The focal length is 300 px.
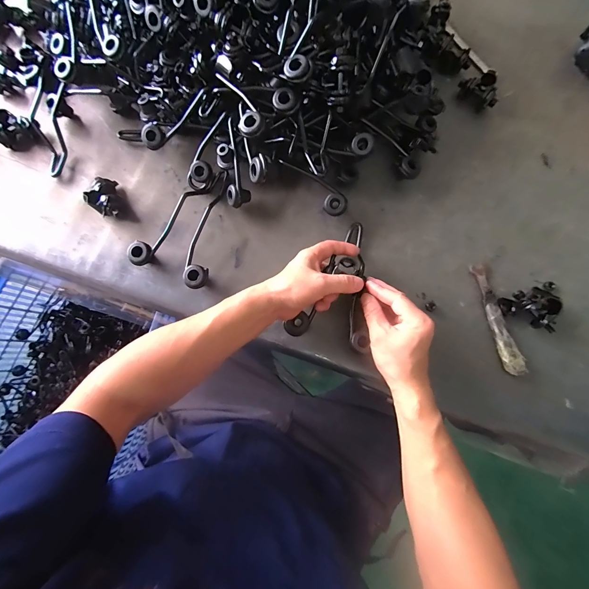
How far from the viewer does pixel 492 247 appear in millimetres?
477

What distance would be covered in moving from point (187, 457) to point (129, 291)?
24.1 cm

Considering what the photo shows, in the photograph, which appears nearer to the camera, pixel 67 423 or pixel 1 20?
pixel 67 423

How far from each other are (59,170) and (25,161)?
7.3 cm

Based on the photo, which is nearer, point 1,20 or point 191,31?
point 191,31

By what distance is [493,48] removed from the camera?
565 mm

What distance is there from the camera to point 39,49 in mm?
474

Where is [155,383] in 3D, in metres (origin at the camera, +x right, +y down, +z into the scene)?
(-0.150, 0.093, 0.312)

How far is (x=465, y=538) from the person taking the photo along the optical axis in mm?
299

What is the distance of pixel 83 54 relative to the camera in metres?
0.46

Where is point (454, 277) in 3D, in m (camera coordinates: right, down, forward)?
(0.242, -0.028, 0.460)

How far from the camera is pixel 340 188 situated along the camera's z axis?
48.3 cm

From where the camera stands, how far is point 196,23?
40.2 cm

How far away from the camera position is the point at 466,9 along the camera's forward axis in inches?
22.40

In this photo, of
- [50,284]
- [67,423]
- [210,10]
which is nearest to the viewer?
[67,423]

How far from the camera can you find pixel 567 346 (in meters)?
0.45

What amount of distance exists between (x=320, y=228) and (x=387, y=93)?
233mm

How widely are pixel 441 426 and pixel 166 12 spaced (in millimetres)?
647

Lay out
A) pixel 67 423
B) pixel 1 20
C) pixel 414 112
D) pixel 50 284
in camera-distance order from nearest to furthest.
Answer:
pixel 67 423 → pixel 414 112 → pixel 1 20 → pixel 50 284

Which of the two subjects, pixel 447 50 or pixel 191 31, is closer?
pixel 191 31

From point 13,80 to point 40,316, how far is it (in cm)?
70.9

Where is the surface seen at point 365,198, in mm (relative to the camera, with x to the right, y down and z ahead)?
(114, -158, 479)

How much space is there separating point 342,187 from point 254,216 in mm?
152
